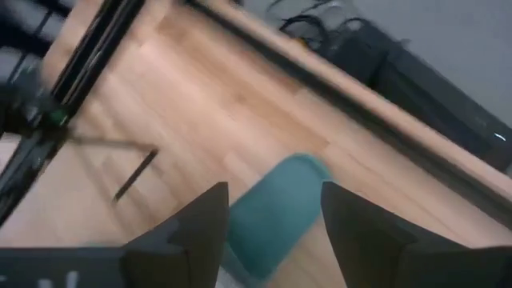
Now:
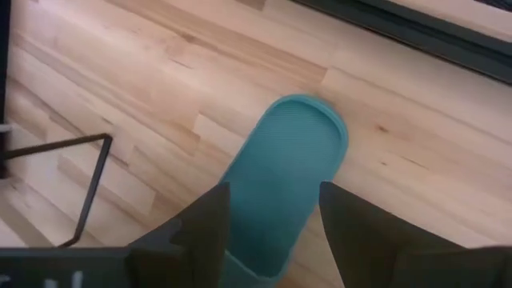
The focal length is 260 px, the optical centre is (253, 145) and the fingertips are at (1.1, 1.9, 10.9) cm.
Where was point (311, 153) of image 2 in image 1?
[306, 197]
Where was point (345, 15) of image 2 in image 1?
[349, 113]
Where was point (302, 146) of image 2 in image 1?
[301, 189]
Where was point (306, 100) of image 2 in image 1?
[311, 159]
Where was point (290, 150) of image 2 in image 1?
[292, 190]
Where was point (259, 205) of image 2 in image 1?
[259, 226]
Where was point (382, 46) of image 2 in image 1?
[371, 139]
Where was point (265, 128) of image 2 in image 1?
[277, 172]
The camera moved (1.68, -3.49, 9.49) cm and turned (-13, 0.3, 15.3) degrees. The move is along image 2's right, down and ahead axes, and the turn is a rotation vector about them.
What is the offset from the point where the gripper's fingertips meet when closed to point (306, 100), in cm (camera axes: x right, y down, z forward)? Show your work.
Match in image 1: (311, 159)
Lens distortion: small
Corrected for the turn = (311, 159) rotated by (13, -0.3, -15.3) degrees = (304, 84)
Disparity in y = 84 - 100 = -16 px
Pixels from centre = 84 - 145 = -61 px
Depth = (focal length * move down - pixels from centre * move ahead) / disparity = (260 * (-3.49) - (-61) * 9.49) / (-16) = (-907.4 - (-578.89)) / (-16) = -328.51 / (-16) = 20.5 cm
Right of the camera = (x - centre x) * depth / focal length = (306 - 253) * 20.5 / 260 = 4.2 cm
Down from the camera = (y - centre y) * depth / focal length = (100 - 145) * 20.5 / 260 = -3.5 cm
Offset = (right, down, depth) - fingertips = (4.2, -3.5, 20.5) - (1.1, 1.9, 10.9) = (3.1, -5.4, 9.6) cm
Between the fingers? no
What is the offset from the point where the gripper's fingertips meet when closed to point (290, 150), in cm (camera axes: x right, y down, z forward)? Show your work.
Match in image 1: (292, 190)
Lens distortion: small
Corrected for the turn = (292, 190) rotated by (13, -0.3, -15.3) degrees = (293, 120)
Disparity in y = 120 - 150 = -30 px
Pixels from centre = 120 - 145 = -25 px
Depth = (focal length * move down - pixels from centre * move ahead) / disparity = (260 * (-3.49) - (-25) * 9.49) / (-30) = (-907.4 - (-237.25)) / (-30) = -670.15 / (-30) = 22.3 cm
Right of the camera = (x - centre x) * depth / focal length = (290 - 253) * 22.3 / 260 = 3.2 cm
Down from the camera = (y - centre y) * depth / focal length = (150 - 145) * 22.3 / 260 = 0.4 cm
Offset = (right, down, depth) - fingertips = (3.2, 0.4, 22.3) - (1.1, 1.9, 10.9) = (2.1, -1.5, 11.4) cm
Between the fingers? no
